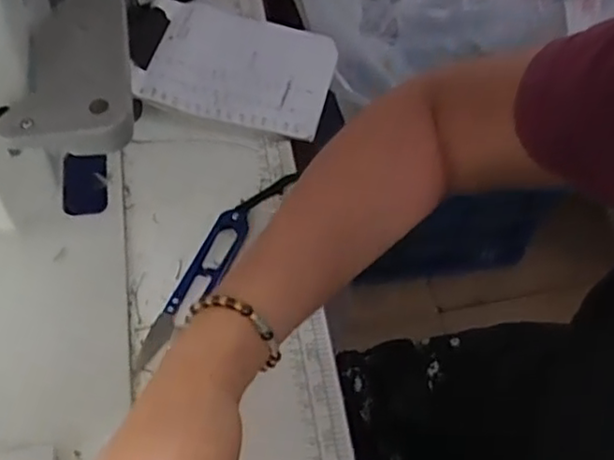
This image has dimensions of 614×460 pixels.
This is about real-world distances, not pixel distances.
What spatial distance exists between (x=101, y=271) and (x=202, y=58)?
0.18m

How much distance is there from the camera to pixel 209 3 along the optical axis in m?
0.53

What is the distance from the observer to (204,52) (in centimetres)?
50.2

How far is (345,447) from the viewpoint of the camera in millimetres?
366

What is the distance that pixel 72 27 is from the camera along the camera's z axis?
1.283 feet

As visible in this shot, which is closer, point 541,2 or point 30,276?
point 30,276

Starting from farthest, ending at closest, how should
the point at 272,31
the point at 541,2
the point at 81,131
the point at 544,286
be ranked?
the point at 544,286
the point at 541,2
the point at 272,31
the point at 81,131

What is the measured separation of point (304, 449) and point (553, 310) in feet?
3.74

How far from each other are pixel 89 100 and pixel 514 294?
3.867 ft

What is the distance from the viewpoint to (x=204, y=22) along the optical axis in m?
0.52

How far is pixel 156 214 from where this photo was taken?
1.471ft

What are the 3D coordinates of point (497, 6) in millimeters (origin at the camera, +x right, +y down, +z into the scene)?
(238, -280, 848)

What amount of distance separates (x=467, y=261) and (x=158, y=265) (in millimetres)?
1021

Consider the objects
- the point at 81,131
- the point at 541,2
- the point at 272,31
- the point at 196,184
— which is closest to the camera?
the point at 81,131

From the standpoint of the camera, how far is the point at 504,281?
1383 millimetres

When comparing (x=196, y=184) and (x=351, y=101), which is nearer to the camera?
(x=196, y=184)

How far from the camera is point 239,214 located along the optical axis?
43.4 cm

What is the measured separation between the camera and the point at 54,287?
416 mm

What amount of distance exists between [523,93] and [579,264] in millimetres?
1131

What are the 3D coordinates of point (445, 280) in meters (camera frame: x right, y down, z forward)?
(0.281, 0.103, 1.367)

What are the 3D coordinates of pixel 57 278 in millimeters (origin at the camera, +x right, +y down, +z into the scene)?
(-156, 30, 419)

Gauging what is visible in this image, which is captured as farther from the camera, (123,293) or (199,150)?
(199,150)

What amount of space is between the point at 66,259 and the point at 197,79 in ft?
0.55
